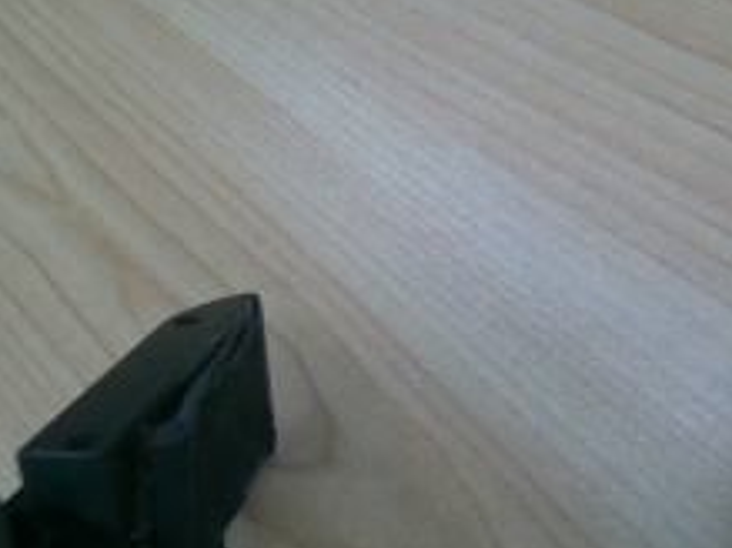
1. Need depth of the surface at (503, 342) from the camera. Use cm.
~10.8 cm
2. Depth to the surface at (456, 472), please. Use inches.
~3.9 in
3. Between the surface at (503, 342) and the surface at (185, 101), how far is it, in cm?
~7.5 cm
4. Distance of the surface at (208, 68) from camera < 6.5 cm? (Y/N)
N
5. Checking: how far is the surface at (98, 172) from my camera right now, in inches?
~5.3 in
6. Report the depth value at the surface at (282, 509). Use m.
~0.101 m
